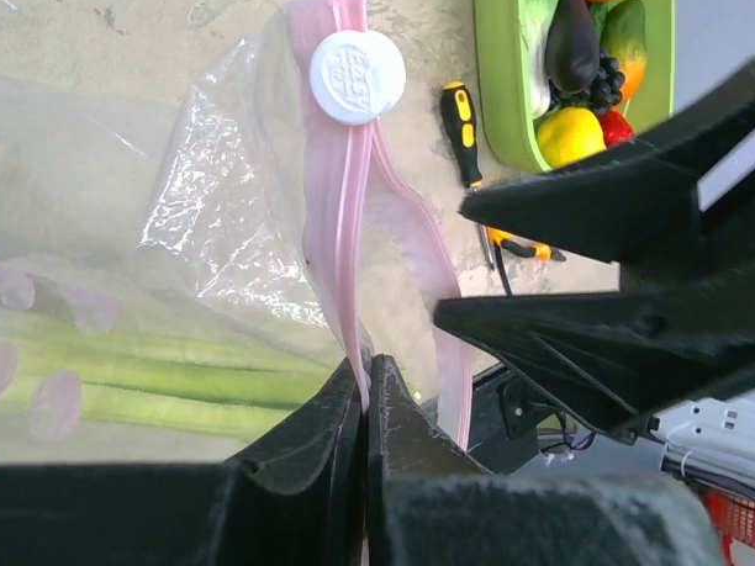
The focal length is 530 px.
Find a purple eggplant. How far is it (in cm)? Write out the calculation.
Pixel: (571, 47)
Edge pixels: (548, 33), (596, 33)
Size in the image = 596 - 548 = 48 px
True size ~ 4.5 cm
Depth = focal length * true size / size in the image = 530 * 4.5 / 48 = 49.7 cm
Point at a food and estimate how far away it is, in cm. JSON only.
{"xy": [568, 131], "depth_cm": 56.0}
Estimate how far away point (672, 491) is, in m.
0.033
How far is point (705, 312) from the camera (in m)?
0.147
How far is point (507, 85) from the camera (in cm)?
49.6
